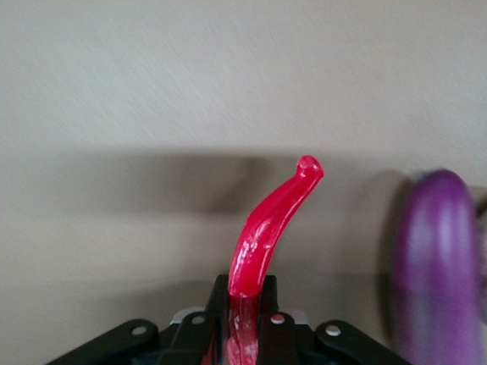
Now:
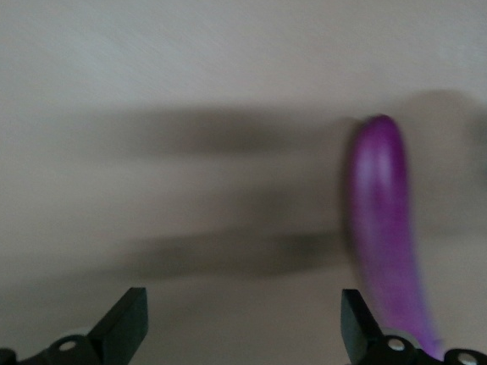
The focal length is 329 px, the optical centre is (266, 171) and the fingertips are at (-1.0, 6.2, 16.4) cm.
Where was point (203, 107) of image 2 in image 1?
[220, 147]
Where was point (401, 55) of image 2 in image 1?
[466, 100]
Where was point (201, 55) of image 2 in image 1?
[222, 82]
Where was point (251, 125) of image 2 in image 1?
[278, 172]
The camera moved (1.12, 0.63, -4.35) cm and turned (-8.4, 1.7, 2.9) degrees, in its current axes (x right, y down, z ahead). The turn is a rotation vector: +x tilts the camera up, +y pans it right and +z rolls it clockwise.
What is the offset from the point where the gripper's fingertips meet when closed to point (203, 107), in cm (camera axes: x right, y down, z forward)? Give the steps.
Match in image 1: (220, 147)
Lens distortion: small
Corrected for the turn = (220, 147) rotated by (8.4, -1.7, -2.9) degrees = (206, 100)
Parallax in y = 100 − 107 = -7 px, too small to triangulate
Estimated depth ≈ 19.5 cm
Right of the camera = (x − centre x) × depth ÷ focal length = (203 − 266) × 19.5 ÷ 329 = -3.7 cm
Down from the camera = (y − centre y) × depth ÷ focal length = (107 − 171) × 19.5 ÷ 329 = -3.8 cm
From the fingertips = (right, down, depth) − fingertips = (-3.7, -3.8, 19.5) − (-1.0, 6.2, 16.4) = (-2.7, -10.0, 3.1) cm
Between the fingers? no
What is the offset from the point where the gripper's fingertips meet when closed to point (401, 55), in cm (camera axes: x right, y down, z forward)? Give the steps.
Match in image 1: (466, 100)
Lens distortion: small
Corrected for the turn = (466, 100) rotated by (8.4, -1.7, -2.9) degrees = (456, 39)
Parallax in x = 456 − 401 = 55 px
Pixels from centre = 456 − 266 = 190 px
Depth = (focal length × move right − pixels from centre × move ahead) ÷ parallax = (329 × 1.12 − 190 × (-4.35)) ÷ 55 = (368.48 − (-826.5)) ÷ 55 = 1194.98 ÷ 55 = 21.7 cm
Right of the camera = (x − centre x) × depth ÷ focal length = (401 − 266) × 21.7 ÷ 329 = 8.9 cm
Down from the camera = (y − centre y) × depth ÷ focal length = (55 − 171) × 21.7 ÷ 329 = -7.7 cm
From the fingertips = (right, down, depth) − fingertips = (8.9, -7.7, 21.7) − (-1.0, 6.2, 16.4) = (9.9, -13.9, 5.3) cm
Between the fingers? no
